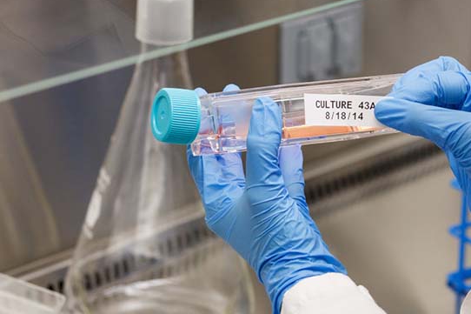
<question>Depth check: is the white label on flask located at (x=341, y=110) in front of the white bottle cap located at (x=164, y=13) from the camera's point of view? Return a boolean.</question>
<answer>true</answer>
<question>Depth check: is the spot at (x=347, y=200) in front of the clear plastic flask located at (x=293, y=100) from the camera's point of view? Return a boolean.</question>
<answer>false</answer>
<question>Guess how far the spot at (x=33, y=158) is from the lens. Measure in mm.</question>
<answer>about 973 mm</answer>
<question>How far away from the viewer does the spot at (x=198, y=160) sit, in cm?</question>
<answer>about 80.3 cm</answer>
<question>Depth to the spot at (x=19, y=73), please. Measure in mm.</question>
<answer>about 921 mm</answer>
